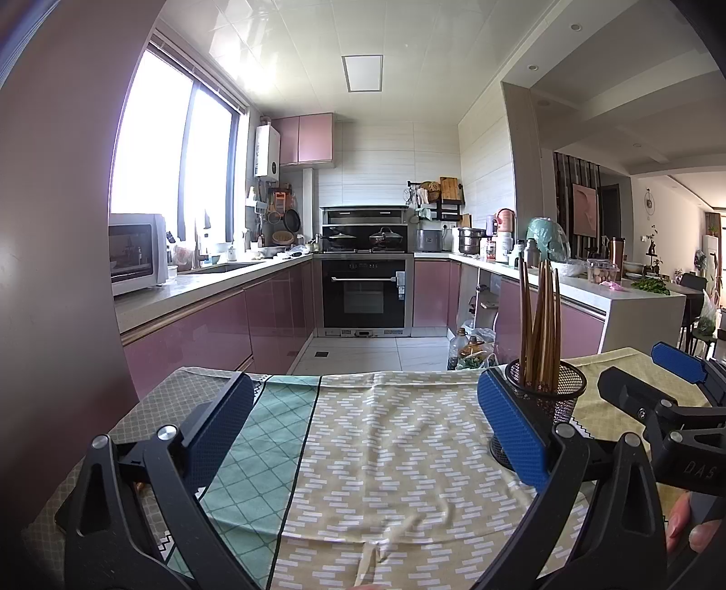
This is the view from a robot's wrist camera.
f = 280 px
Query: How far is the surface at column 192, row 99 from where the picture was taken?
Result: About 133.9 centimetres from the camera.
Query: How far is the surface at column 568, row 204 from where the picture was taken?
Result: About 284.3 centimetres from the camera.
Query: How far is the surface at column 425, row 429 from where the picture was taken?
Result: About 30.2 centimetres from the camera.
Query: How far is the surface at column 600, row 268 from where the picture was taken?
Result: About 80.1 centimetres from the camera.
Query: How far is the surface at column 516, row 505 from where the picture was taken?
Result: About 16.9 centimetres from the camera.
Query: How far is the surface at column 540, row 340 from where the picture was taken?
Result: About 25.7 centimetres from the camera.
